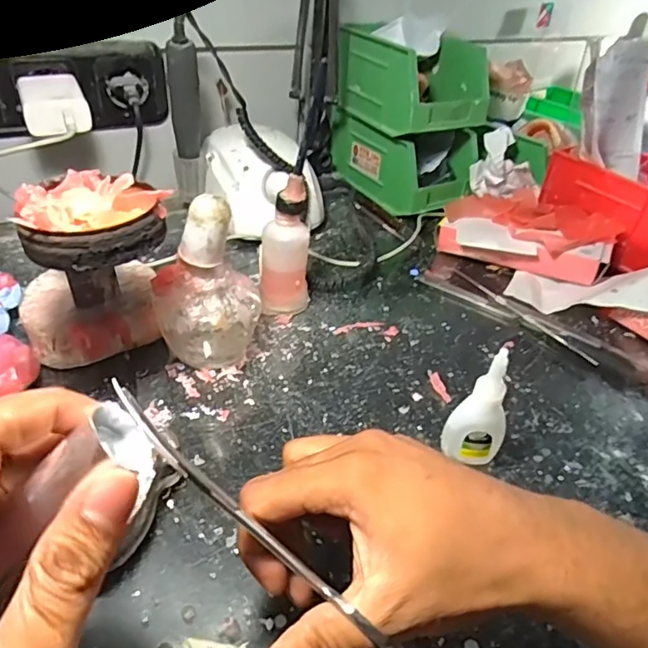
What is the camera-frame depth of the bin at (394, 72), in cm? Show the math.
Opposite edges: (338, 80), (488, 80)
True size parallel to the image plane ≈ 16.7 cm
Size in the image = 488 − 338 = 150 px
Focal length ≈ 540 px
Depth = focal length × true size ÷ size in the image = 540 × 16.7 ÷ 150 = 60.1 cm
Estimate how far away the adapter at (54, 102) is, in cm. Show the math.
Opposite edges: (21, 105), (89, 105)
True size parallel to the image plane ≈ 6.1 cm
Size in the image = 89 − 21 = 68 px
Depth = focal length × true size ÷ size in the image = 540 × 6.1 ÷ 68 = 48.4 cm
